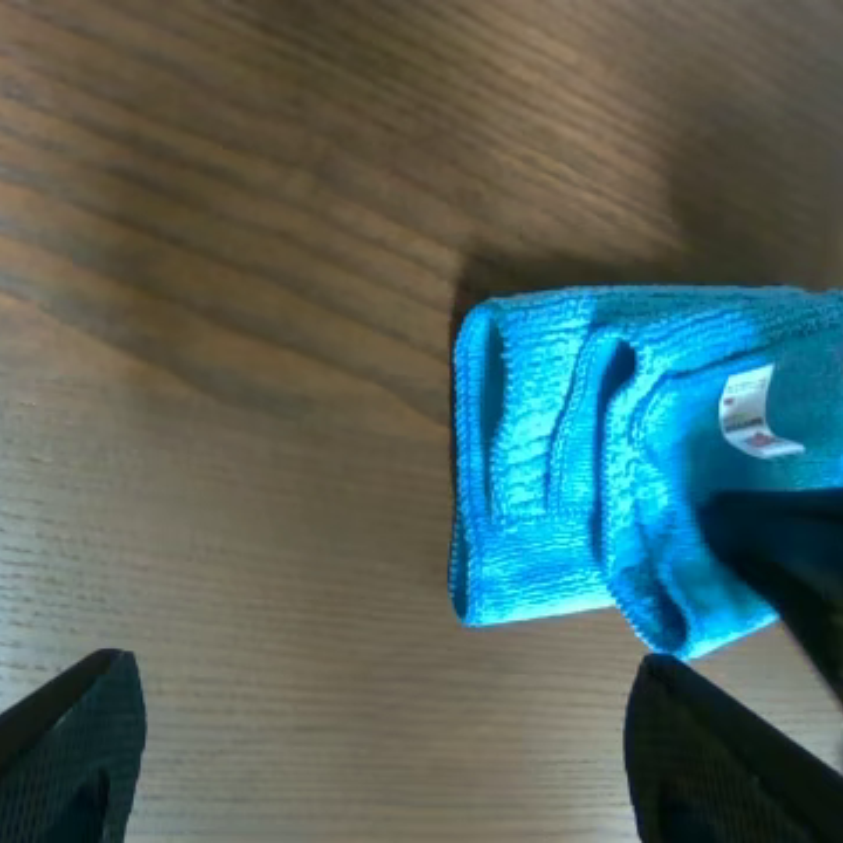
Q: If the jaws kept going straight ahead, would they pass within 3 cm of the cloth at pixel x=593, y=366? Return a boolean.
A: false
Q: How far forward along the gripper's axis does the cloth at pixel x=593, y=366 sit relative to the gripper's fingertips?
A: Still 14.3 cm.
